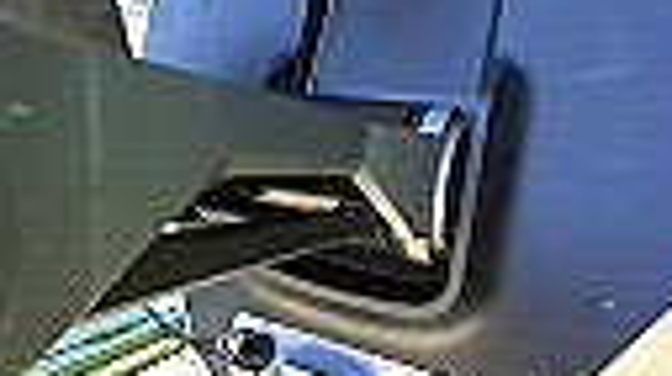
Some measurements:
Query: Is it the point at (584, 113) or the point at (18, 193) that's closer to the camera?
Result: the point at (18, 193)
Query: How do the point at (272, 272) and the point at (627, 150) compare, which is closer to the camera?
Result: the point at (627, 150)
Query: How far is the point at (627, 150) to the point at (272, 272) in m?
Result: 0.311 m
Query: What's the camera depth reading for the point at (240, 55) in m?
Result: 0.518 m
